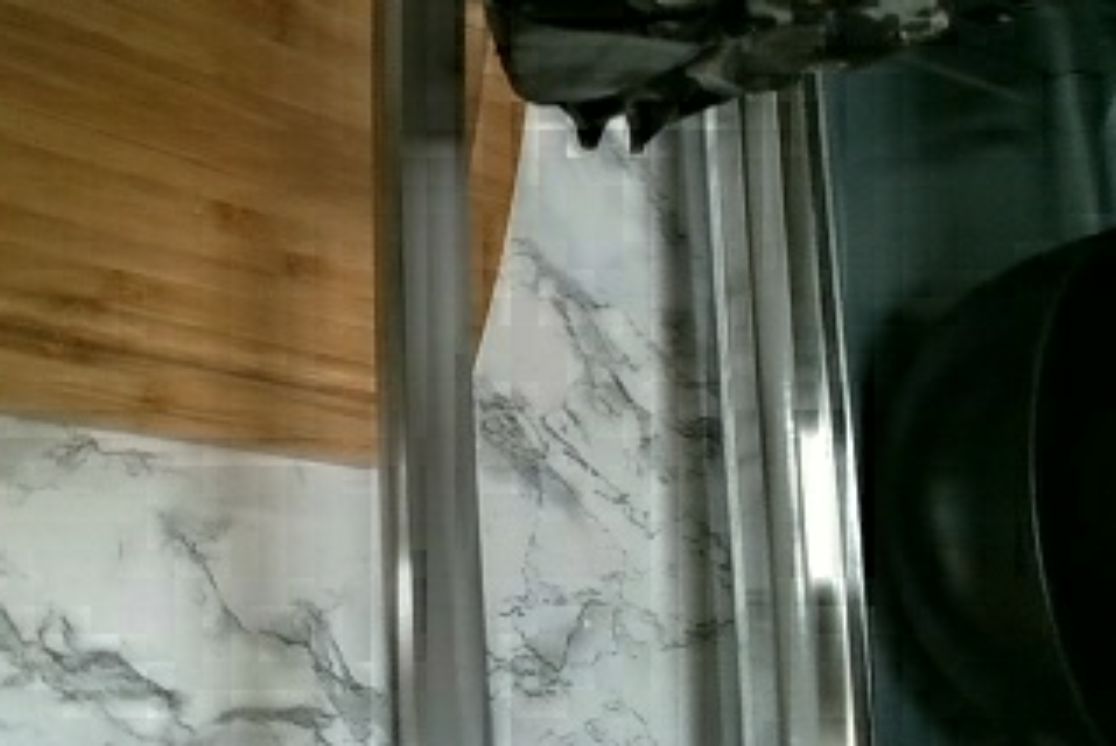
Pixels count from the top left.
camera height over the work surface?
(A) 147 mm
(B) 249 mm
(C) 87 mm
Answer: B
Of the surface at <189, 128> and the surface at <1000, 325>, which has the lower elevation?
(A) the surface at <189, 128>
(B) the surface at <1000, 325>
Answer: A
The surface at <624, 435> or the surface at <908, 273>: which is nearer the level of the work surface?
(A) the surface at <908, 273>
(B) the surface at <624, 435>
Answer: B
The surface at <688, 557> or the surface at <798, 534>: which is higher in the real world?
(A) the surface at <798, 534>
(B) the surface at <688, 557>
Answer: A
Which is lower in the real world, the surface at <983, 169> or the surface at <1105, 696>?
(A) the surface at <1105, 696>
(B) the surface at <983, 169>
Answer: B
